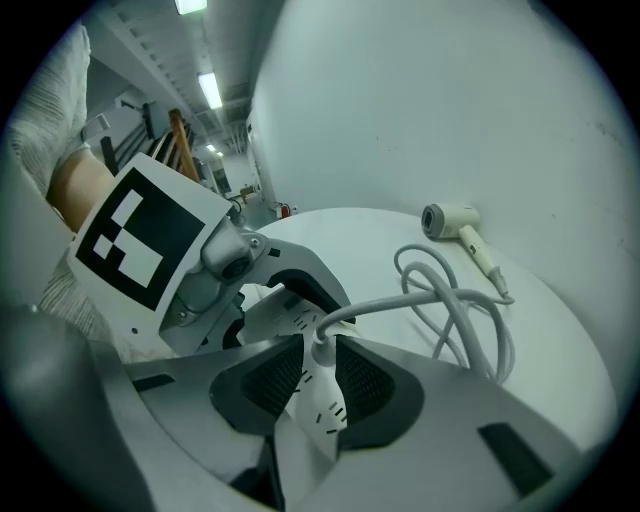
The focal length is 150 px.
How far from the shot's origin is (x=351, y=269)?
0.244m

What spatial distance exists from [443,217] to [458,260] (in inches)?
3.42

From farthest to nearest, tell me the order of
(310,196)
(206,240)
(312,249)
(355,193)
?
(310,196), (355,193), (312,249), (206,240)

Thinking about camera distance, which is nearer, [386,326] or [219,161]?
[386,326]

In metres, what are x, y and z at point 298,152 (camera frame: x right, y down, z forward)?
(-0.158, -0.773, 0.959)

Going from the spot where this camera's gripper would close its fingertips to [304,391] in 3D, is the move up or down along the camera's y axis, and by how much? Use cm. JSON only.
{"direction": "down", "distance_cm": 5.9}

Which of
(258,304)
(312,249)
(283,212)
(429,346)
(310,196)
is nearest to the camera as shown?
(429,346)

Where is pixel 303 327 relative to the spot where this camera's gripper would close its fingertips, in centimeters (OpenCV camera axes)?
(-1.0, 1.8, 3.9)

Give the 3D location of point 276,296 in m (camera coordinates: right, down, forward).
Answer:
(-0.054, 0.048, 0.179)

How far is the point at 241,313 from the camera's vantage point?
0.094m

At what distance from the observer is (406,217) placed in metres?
0.372

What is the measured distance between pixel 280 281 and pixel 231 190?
4.800 metres

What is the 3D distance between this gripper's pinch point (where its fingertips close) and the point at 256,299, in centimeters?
13.7

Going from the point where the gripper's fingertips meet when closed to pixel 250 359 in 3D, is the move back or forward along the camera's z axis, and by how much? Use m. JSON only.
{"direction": "back", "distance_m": 0.042}

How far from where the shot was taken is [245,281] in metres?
0.096

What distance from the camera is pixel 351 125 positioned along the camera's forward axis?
461 millimetres

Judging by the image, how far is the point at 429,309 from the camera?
161 millimetres

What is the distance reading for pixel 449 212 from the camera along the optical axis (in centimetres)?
23.6

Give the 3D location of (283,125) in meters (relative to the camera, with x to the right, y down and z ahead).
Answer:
(-0.309, -1.121, 1.006)

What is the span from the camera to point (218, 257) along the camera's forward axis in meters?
0.062

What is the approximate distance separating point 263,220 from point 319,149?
2.122m

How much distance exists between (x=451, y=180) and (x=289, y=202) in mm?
1600

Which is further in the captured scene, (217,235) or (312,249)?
(312,249)

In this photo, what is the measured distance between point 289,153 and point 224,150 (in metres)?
3.720

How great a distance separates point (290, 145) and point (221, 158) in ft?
12.259

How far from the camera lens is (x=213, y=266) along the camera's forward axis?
61 mm

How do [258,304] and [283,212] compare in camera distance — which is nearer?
[258,304]
